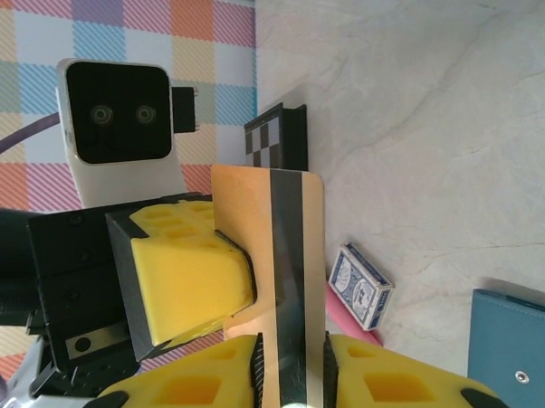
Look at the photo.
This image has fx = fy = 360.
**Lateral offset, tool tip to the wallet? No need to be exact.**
Right 17 cm

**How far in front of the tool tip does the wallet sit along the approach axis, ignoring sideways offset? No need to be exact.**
12 cm

